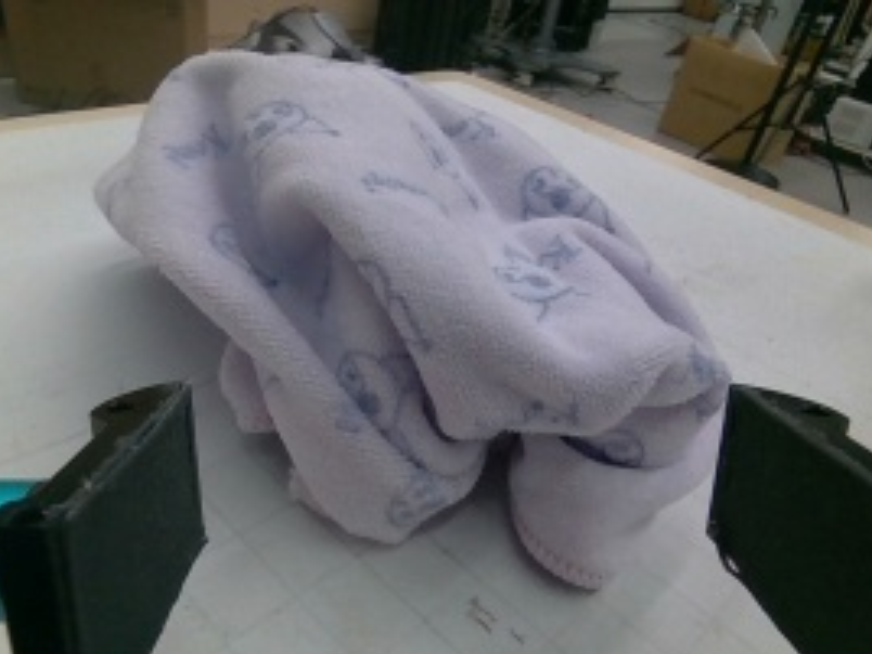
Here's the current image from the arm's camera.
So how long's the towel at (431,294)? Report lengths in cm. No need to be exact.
Approximately 18 centimeters.
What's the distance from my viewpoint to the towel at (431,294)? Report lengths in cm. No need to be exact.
It's 15 centimeters away.
